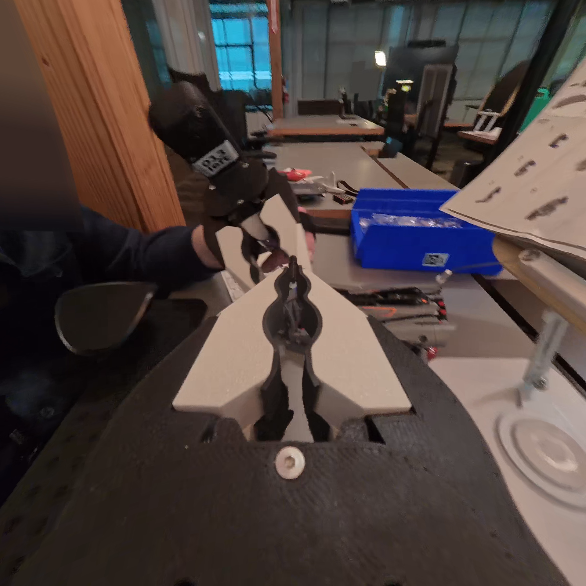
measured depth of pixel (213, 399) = 7cm
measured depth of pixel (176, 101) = 17cm
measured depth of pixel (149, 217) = 61cm
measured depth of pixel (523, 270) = 22cm
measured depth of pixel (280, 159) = 123cm
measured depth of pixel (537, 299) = 43cm
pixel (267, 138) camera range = 153cm
